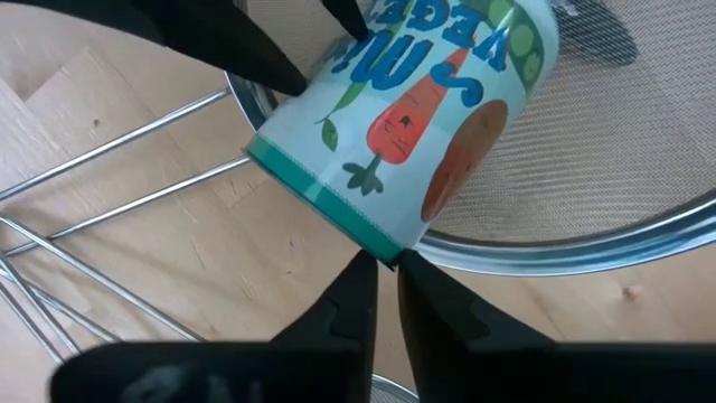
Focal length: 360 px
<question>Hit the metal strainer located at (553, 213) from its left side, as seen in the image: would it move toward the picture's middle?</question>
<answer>no</answer>
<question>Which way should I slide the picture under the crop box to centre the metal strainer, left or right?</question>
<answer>left</answer>
